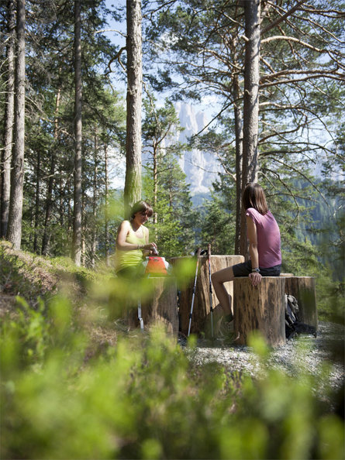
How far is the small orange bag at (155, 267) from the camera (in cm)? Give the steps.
Endpoints: (145, 265), (168, 265)
Real size: about 28.3 cm
Apparent size = 168 - 145 = 23 px
Focal length: about 340 px
Depth = focal length * real size / apparent size = 340 * 28.3 / 23 = 418.3 cm
